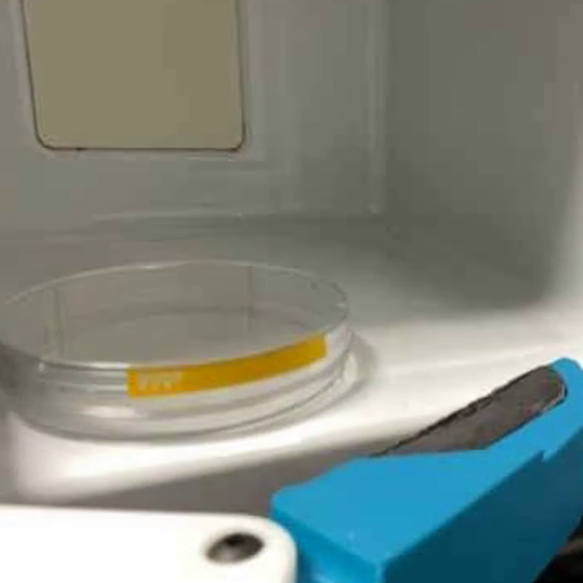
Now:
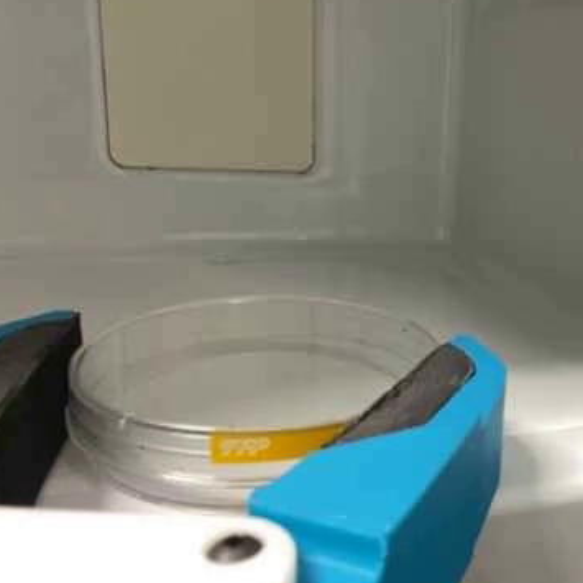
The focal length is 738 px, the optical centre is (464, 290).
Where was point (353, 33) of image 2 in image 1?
[278, 15]
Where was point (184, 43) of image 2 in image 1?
[111, 26]
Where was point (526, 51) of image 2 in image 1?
[443, 29]
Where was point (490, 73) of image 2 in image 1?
[411, 51]
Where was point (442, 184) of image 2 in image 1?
[371, 160]
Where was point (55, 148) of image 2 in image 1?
out of view
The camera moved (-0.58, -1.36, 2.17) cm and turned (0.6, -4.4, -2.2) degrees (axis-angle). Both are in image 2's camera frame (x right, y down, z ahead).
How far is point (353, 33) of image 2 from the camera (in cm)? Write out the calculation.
Same point in image 1: (278, 15)
Lens distortion: small
Without the rotation = (278, 15) rotated by (-0.6, 4.4, 2.2) degrees = (348, 22)
Parallax in y = 22 - 33 = -11 px
Pixels from centre = 22 - 290 = -268 px
Depth = (focal length * move down - pixels from centre * move ahead) / parallax = (738 * (-1.36) - (-268) * 2.17) / (-11) = (-1003.68 - (-581.56)) / (-11) = -422.12 / (-11) = 38.4 cm
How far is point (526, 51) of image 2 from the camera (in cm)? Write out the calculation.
Same point in image 1: (443, 29)
Lens distortion: small
Without the rotation = (443, 29) rotated by (-0.6, 4.4, 2.2) degrees = (510, 38)
Parallax in x = 510 - 526 = -16 px
Pixels from centre = 510 - 464 = 46 px
Depth = (focal length * move right - pixels from centre * move ahead) / parallax = (738 * (-0.58) - 46 * 2.17) / (-16) = (-428.04 - 99.82) / (-16) = -527.86 / (-16) = 33.0 cm
